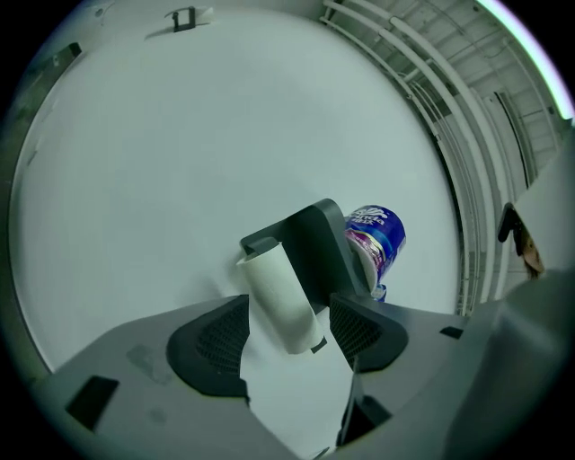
Operator: What's the z-distance of the new roll at 378,240 from the camera (millimetres)?
Robot: 130 mm.
Operator: how far away is pixel 172,185 from the camera in this shot
Use millimetres.
Robot: 148 mm.
Operator: What's the depth of pixel 328,139 in this frame (millimetres)?
Robot: 244 mm.
Operator: Which sits closer to the camera, pixel 325,179 or pixel 356,264, in this frame?
Robot: Pixel 356,264.
Operator: how far away is pixel 325,333 from the camera in this shot
Use millimetres.
Robot: 214 mm.
Operator: I want to know how far pixel 237,256 is from the camera. Use millimetres.
Robot: 174 mm.
Operator: Pixel 388,297 — depth (millimetres)?
Robot: 276 mm.
